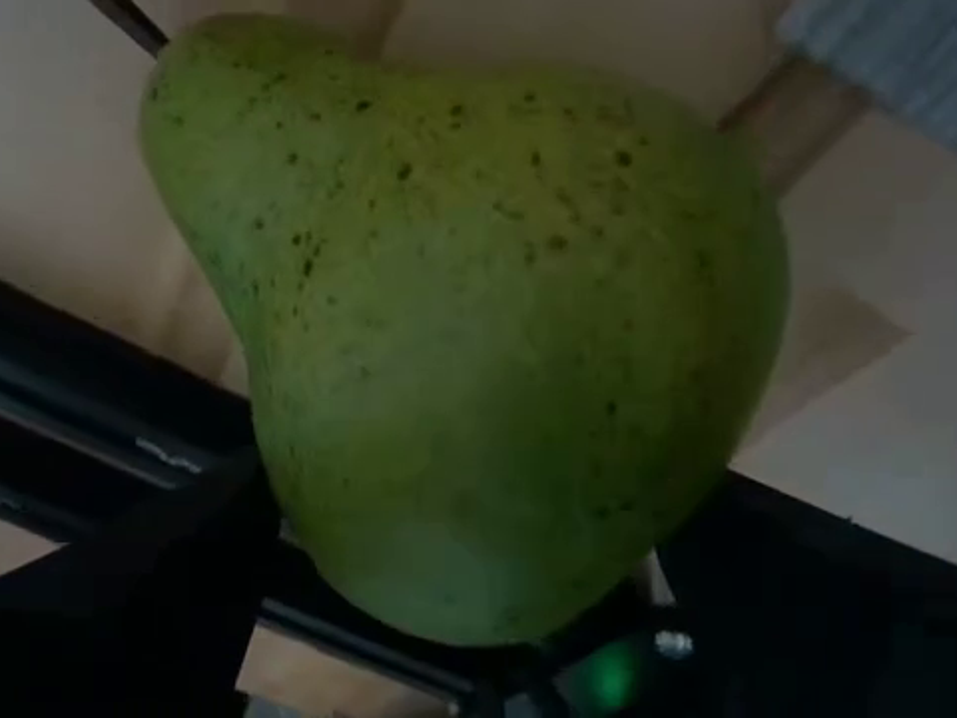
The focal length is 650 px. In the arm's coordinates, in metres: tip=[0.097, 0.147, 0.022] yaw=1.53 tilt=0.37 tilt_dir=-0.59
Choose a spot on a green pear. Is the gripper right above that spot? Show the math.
Green pear: pixel (485, 240)
Spot straight below the gripper: (501, 338)
Gap right in the image: about 0.001 m
Gap up in the image: about 0.052 m
Image right, in the arm's axes = (cos(yaw), sin(yaw)) = (cos(1.53), sin(1.53)) = (0.041, 0.999)
Image up, in the arm's axes = (-sin(yaw), cos(yaw)) = (-0.999, 0.041)
Move = gap right * image right + gap up * image up = 0.001 * (0.041, 0.999) + 0.052 * (-0.999, 0.041) = (-0.052, 0.003) m
New position = tip + move = (0.097, 0.147) + (-0.052, 0.003) = (0.045, 0.150) m
Length of the move = sqrt((-0.052)^2 + 0.003^2) = 0.052 m
Lined up (within 0.02 m)? 0.052 >= 0.02, so no
